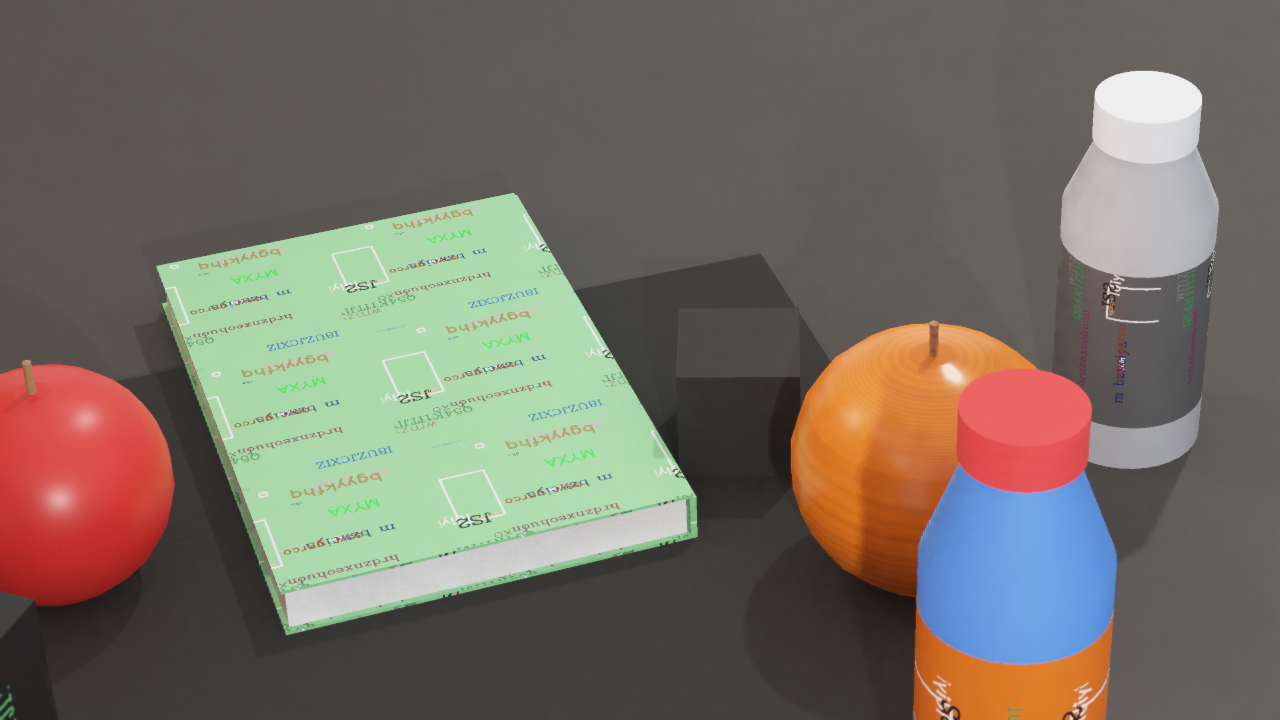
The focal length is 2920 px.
The nearer to the camera, of the book at (x=417, y=412) and the bottle at (x=1016, y=562), is the bottle.
The estimated depth of the spot at (x=57, y=511) from the camera is 794 mm.
In this image, the depth of the spot at (x=763, y=369) is roughly 854 mm.
The distance between the lens and the spot at (x=600, y=401) is 879 mm.
